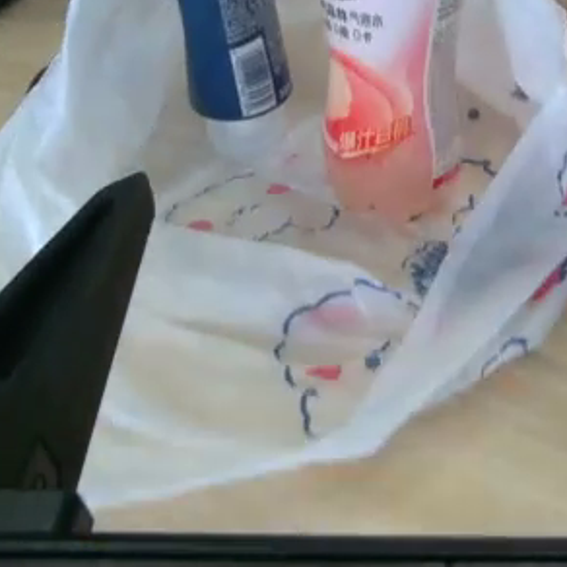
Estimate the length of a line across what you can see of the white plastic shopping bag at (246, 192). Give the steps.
True size ≈ 23.8 cm
Edges: (41, 80), (530, 348)
Size in the image = √((530 - 41)² + (348 - 80)²) = 558 px
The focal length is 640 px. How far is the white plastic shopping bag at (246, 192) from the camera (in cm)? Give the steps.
Depth = focal length × true size / size in the image = 640 × 23.8 / 558 = 27.3 cm
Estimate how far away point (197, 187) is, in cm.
33.4
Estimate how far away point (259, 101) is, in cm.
33.7
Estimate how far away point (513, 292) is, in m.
0.248
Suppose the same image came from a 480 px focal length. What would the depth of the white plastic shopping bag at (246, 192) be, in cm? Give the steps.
Depth = focal length × true size / size in the image = 480 × 23.8 / 558 = 20.5 cm
